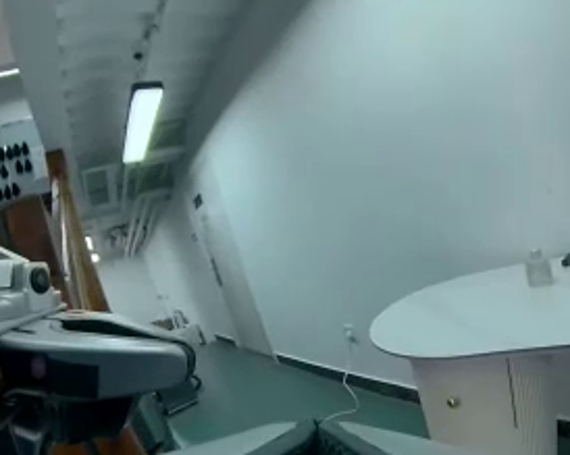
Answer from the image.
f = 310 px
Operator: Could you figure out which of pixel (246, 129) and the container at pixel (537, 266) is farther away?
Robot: pixel (246, 129)
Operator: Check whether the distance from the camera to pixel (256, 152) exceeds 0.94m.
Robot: yes
